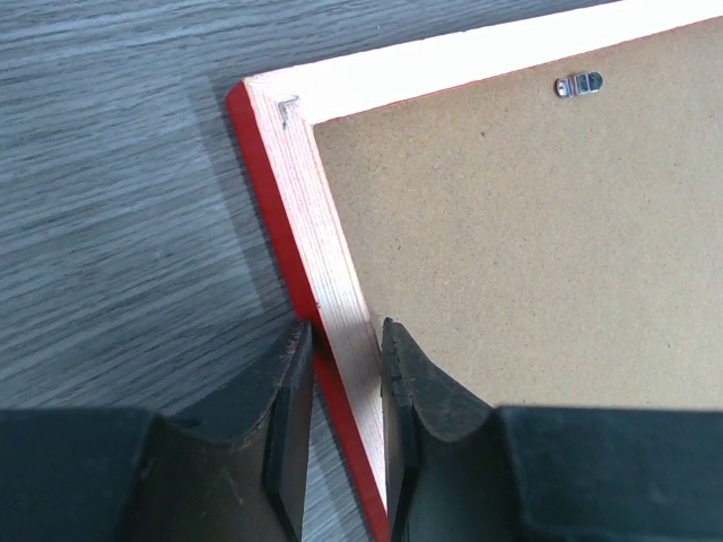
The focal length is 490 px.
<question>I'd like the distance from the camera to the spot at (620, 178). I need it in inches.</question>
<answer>Maybe 8.3 inches.</answer>
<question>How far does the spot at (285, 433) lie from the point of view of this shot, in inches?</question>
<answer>Maybe 3.5 inches.</answer>
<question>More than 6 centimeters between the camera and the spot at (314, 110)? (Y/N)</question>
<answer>Y</answer>
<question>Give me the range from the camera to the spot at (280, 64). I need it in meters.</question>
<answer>Maybe 0.145 meters.</answer>
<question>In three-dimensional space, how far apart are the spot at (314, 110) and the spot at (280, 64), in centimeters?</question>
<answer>It comes to 2.2 centimeters.</answer>
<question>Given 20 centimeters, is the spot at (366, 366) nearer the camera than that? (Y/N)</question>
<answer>Y</answer>
